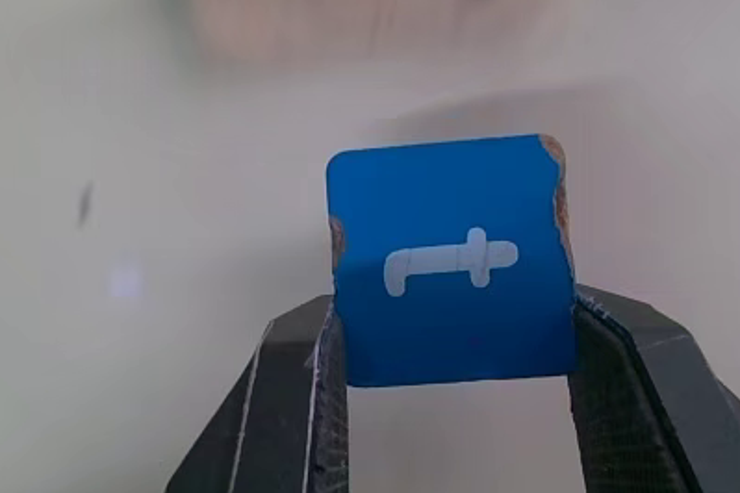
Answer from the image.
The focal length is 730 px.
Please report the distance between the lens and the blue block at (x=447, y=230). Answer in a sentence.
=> The distance from the camera to the blue block at (x=447, y=230) is 9.2 centimetres.
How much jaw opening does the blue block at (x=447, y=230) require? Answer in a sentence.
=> The width across the blue block at (x=447, y=230) works out to 2.9 centimetres.
